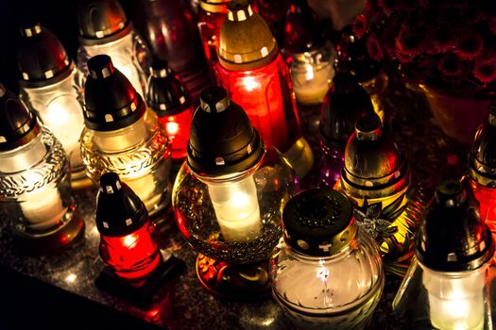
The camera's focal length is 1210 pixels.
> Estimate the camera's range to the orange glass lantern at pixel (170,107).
approximately 158cm
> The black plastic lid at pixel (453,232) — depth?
approximately 122cm
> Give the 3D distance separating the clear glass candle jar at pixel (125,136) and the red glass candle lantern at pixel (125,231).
approximately 14cm
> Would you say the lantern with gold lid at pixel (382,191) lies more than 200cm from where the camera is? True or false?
false
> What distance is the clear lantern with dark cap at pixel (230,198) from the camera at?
approximately 138cm
